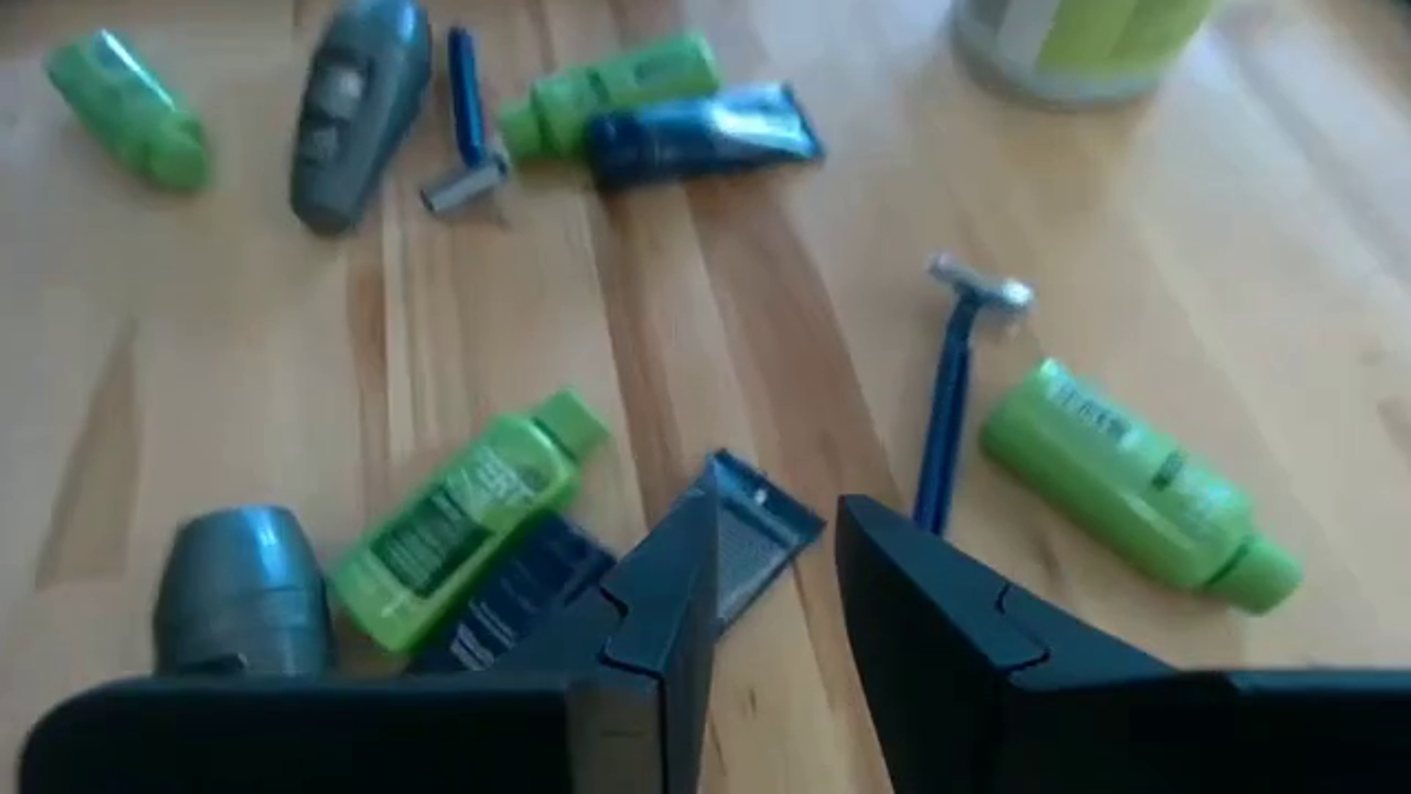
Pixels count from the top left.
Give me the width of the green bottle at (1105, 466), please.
around 37 millimetres
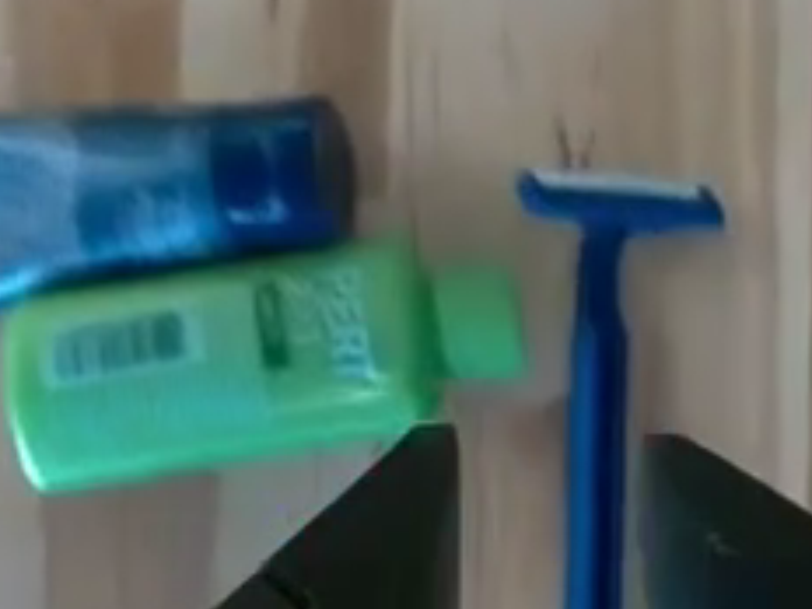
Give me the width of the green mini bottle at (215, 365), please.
around 36 millimetres
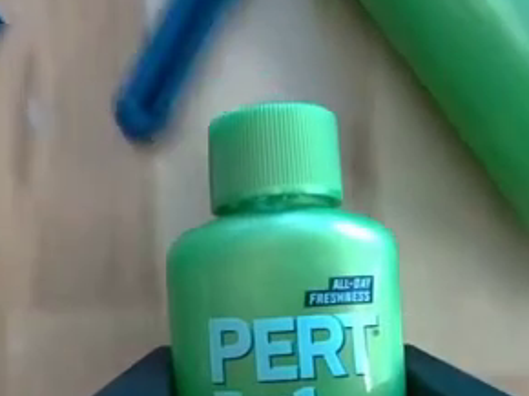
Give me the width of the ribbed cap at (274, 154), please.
around 14 millimetres
